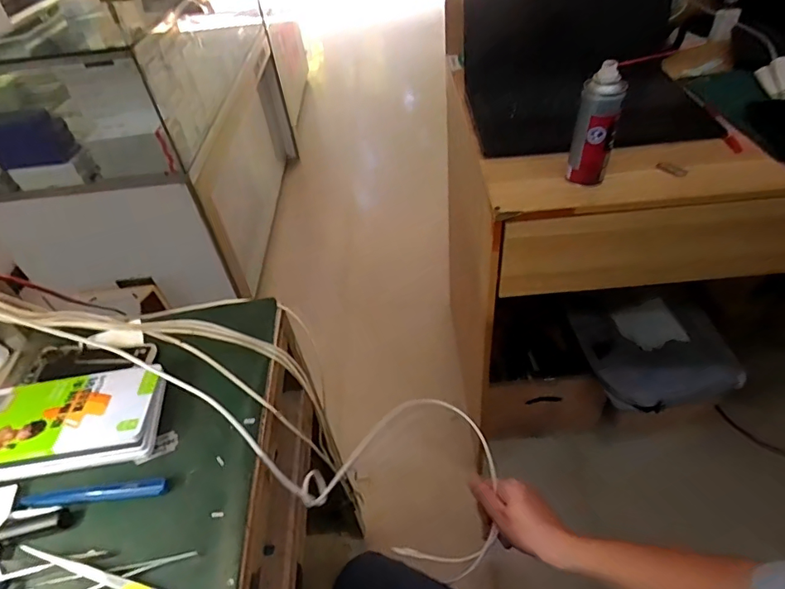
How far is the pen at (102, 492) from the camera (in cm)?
42.0
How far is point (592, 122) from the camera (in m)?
0.61
